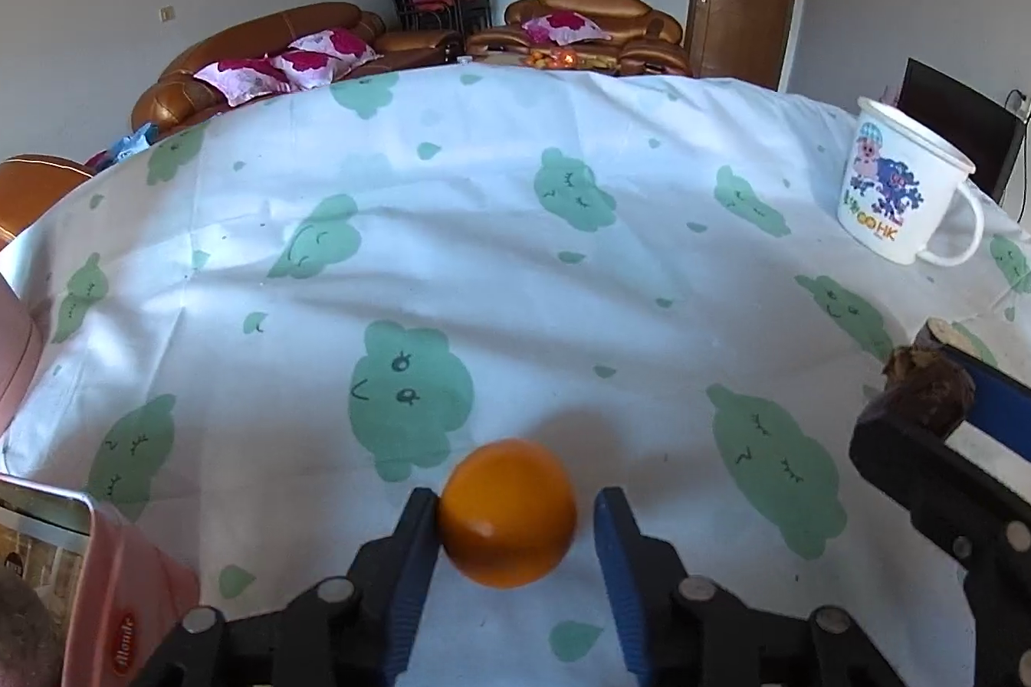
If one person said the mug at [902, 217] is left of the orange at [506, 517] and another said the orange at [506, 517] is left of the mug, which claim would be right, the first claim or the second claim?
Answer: the second claim
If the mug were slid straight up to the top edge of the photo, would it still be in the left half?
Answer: no
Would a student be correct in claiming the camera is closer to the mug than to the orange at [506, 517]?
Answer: no
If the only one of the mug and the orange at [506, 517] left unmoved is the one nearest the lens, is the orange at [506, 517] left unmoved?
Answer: yes
